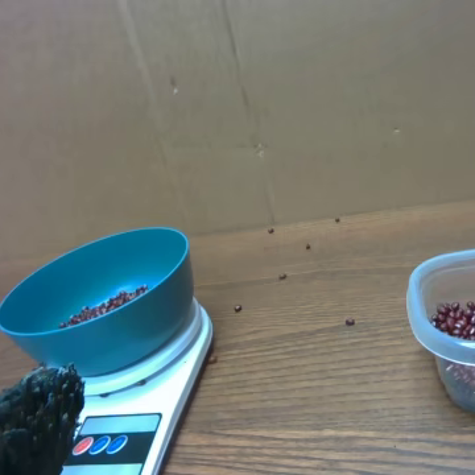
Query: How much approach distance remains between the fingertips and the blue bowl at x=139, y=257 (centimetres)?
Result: Approximately 33.0 cm.
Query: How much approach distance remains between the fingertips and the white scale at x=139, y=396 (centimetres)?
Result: Approximately 18.4 cm.
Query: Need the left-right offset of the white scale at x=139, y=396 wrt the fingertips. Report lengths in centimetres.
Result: About 12.3 cm to the left.
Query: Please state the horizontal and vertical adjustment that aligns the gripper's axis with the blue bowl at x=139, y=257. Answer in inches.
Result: Move 6.5 in to the left and 5.5 in down.
